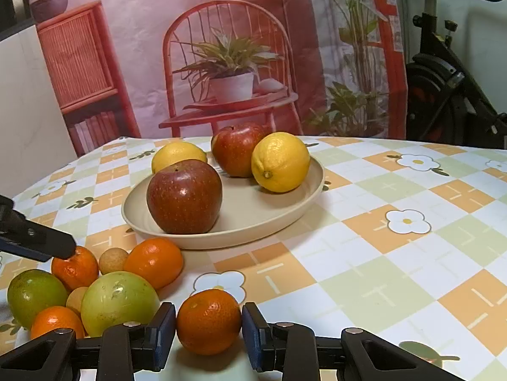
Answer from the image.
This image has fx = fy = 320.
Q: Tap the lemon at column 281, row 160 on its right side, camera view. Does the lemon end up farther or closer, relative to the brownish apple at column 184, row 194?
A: closer
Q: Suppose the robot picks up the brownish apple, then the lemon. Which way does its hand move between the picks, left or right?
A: right
